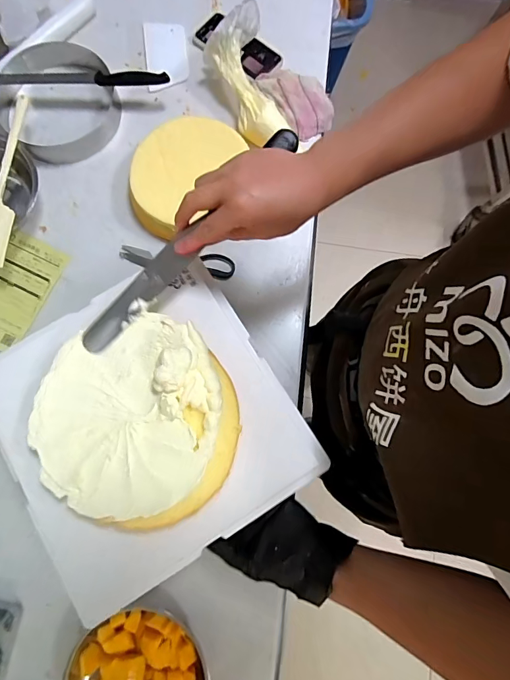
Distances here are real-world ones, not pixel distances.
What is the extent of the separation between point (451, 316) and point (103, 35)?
32.07 inches

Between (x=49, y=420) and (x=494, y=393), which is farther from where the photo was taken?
(x=49, y=420)

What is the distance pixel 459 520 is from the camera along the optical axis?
0.269 metres

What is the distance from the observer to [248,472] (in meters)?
0.441

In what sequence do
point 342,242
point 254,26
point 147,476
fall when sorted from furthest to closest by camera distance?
point 342,242
point 254,26
point 147,476

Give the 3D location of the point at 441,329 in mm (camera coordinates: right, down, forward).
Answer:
(141, -9, 309)

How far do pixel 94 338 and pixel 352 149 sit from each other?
33.0cm

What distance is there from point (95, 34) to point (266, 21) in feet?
1.061

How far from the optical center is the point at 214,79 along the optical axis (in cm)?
70.9

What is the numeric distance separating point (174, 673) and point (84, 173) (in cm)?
77.0

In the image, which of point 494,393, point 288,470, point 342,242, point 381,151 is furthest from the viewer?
point 342,242

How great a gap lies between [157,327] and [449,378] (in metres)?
0.288

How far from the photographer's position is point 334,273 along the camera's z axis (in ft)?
5.089

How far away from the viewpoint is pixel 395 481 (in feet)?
1.063

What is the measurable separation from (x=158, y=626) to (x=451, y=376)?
0.504 meters

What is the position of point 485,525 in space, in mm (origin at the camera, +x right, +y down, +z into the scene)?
(138, 112, 254)

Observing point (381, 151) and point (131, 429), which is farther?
point (131, 429)

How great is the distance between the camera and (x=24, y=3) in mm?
628

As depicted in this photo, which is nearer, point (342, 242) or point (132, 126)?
point (132, 126)

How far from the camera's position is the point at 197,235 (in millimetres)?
394

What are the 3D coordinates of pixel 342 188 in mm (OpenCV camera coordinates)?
(82, -145, 373)

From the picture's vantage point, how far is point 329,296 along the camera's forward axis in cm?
153.6

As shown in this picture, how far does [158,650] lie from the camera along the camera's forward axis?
53.6 cm
